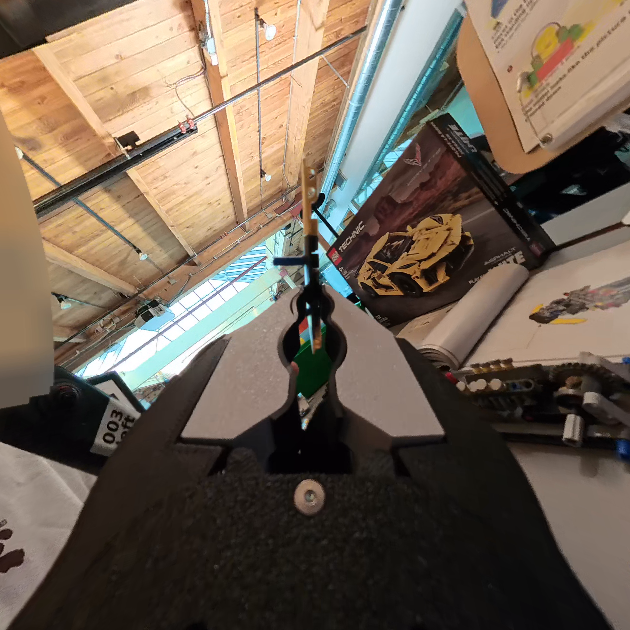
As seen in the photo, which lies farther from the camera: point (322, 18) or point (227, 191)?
Point (227, 191).

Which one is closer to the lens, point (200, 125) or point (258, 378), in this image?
Point (258, 378).

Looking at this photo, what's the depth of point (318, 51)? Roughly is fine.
286 centimeters.

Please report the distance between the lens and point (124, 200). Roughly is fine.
328 centimeters.

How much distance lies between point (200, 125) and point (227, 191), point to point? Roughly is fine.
144 centimeters.

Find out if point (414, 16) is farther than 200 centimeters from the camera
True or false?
True.

